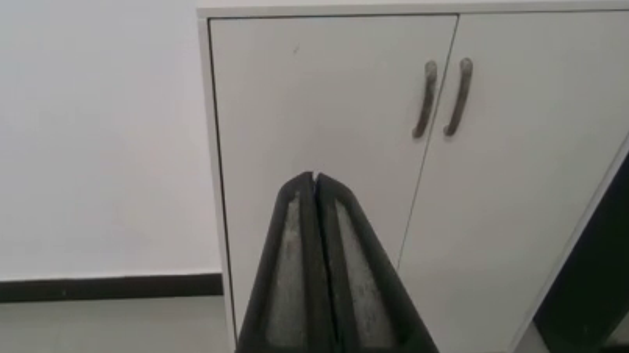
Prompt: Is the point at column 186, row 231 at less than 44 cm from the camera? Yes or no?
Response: No.

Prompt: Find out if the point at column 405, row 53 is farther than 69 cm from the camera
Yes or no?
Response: No.

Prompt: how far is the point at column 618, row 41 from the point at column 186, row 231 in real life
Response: The point at column 186, row 231 and the point at column 618, row 41 sit about 75.3 cm from each other.

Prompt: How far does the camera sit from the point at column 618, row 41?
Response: The point at column 618, row 41 has a depth from the camera of 55.1 cm.

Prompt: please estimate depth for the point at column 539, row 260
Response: The point at column 539, row 260 has a depth from the camera of 75.4 cm.

